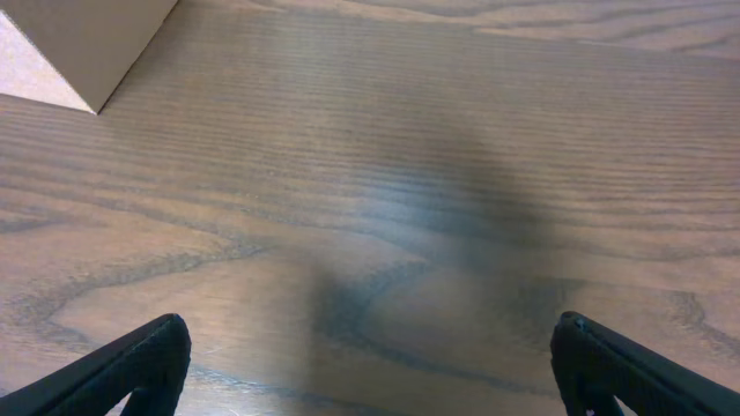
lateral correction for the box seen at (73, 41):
left
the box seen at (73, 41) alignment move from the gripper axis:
16 cm to the left; 7 cm up
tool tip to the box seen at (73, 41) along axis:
14 cm
